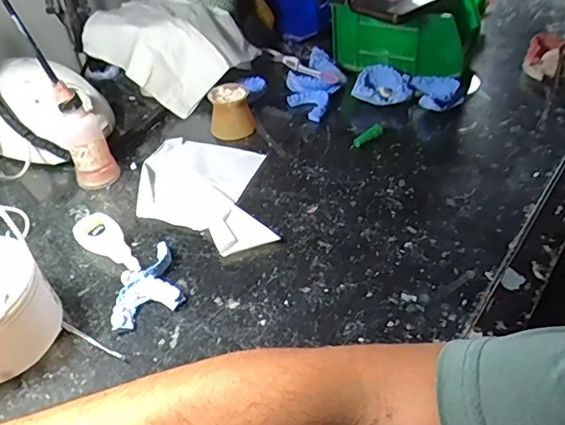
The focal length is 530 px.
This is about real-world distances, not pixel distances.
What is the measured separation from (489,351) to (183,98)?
478 mm

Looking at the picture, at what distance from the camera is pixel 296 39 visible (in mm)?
760

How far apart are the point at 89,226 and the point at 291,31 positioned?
0.44m

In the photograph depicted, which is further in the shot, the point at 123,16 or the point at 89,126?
the point at 123,16

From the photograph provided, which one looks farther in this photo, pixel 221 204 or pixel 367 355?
pixel 221 204

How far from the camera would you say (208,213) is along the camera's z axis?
49.8 cm

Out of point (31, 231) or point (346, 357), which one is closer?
point (346, 357)

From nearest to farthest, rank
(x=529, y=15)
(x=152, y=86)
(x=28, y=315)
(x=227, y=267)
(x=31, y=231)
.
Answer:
(x=28, y=315) → (x=227, y=267) → (x=31, y=231) → (x=152, y=86) → (x=529, y=15)

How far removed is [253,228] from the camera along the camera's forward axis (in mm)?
474

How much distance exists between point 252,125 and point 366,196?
170 mm

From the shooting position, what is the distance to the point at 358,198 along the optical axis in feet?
1.65

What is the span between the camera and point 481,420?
242mm

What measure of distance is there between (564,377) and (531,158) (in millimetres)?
334

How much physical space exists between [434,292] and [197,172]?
26.7cm

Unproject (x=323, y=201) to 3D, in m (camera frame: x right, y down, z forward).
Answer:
(0.039, -0.010, 0.502)

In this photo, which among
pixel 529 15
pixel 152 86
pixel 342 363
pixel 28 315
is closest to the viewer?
pixel 342 363

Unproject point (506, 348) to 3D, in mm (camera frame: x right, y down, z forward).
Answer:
(112, 68, 264)

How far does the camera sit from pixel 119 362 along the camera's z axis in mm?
387

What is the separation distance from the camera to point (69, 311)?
426 mm

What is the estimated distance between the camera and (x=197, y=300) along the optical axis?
0.42 m

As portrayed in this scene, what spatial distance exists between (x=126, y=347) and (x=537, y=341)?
0.28m

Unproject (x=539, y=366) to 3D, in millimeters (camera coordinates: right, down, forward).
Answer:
(120, 72, 246)

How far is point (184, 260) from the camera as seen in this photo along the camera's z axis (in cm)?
45.9
